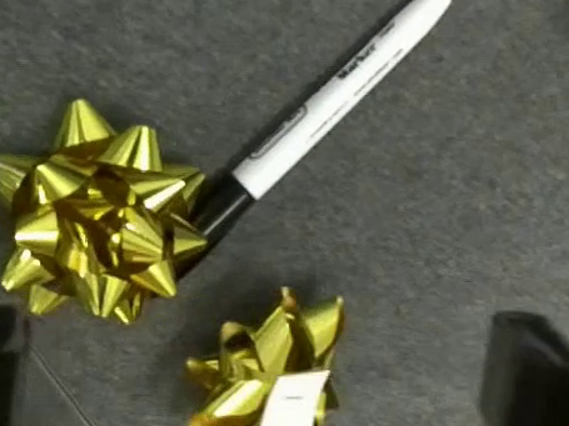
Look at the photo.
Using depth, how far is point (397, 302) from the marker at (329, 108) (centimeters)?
10
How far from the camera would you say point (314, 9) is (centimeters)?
29
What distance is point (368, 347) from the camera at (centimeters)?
37
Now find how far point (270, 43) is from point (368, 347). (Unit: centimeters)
13
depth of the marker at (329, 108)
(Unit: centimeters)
30
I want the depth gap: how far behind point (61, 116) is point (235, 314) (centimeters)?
6
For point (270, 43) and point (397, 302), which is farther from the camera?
point (397, 302)
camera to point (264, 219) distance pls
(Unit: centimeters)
32
